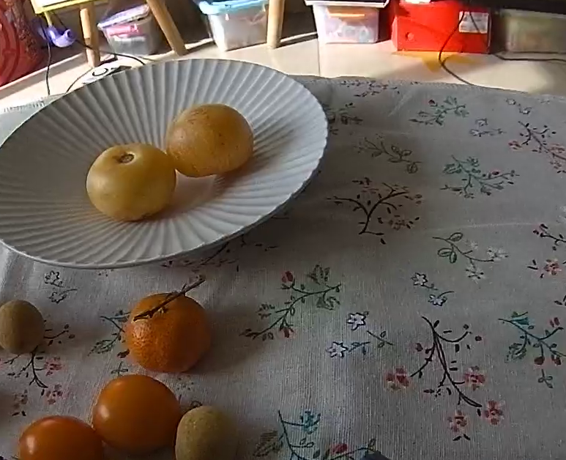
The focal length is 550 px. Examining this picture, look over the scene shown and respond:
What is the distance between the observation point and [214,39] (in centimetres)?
128.6

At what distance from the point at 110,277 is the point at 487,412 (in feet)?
0.656

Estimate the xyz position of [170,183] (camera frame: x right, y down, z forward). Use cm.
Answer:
(-6.1, -2.6, 29.7)

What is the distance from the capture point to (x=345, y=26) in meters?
1.187

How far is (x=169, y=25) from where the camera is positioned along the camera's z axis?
1.205 meters

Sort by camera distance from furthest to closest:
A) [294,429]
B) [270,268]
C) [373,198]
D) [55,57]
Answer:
[55,57], [373,198], [270,268], [294,429]

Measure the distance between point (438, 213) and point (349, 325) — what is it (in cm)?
9.7

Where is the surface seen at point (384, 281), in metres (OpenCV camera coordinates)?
(0.049, 0.024, 0.261)

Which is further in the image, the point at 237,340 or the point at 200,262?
the point at 200,262

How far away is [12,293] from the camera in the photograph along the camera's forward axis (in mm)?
274

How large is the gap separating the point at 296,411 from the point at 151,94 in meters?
0.253

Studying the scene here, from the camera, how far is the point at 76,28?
1.220 metres

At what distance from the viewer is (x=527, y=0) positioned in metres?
1.065

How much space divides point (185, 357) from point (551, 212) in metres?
0.227

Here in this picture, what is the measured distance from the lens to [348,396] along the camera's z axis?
8.38 inches

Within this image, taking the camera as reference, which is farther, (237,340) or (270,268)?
(270,268)

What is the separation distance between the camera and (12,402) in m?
0.222

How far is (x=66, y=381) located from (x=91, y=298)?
2.07 inches

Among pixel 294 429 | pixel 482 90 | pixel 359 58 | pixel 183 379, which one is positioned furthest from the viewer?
pixel 359 58

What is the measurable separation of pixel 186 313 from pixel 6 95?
1.258m

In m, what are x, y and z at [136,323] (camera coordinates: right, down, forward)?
(-0.062, 0.039, 0.223)

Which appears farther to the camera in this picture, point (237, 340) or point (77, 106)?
point (77, 106)

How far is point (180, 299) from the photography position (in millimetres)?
232
